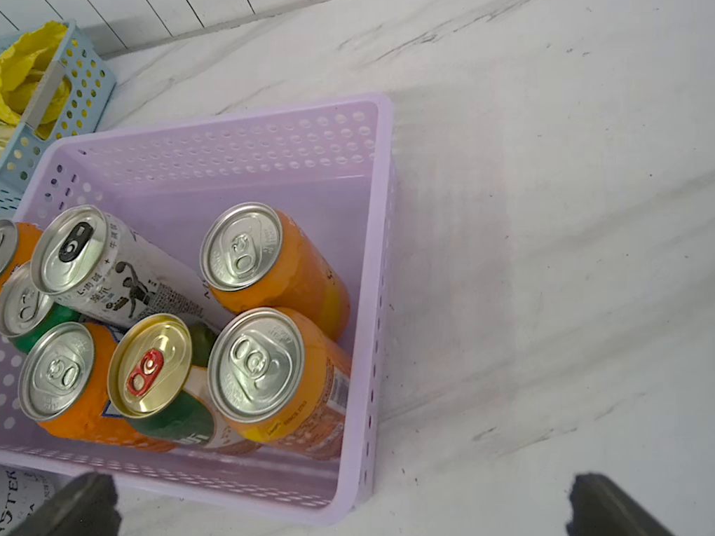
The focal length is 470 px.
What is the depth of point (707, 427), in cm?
26.1
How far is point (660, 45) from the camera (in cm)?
37.6
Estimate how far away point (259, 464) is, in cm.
33.4
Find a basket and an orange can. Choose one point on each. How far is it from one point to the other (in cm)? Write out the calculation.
Basket: pixel (306, 158), depth ≈ 40.8 cm
Orange can: pixel (278, 368), depth ≈ 23.4 cm
Difference across the image ≈ 12.2 cm
Depth difference = 40.8 - 23.4 = 17.4 cm
Distance = √(difference across the image² + depth difference²) = √(12.2² + 17.4²) = 21.3 cm
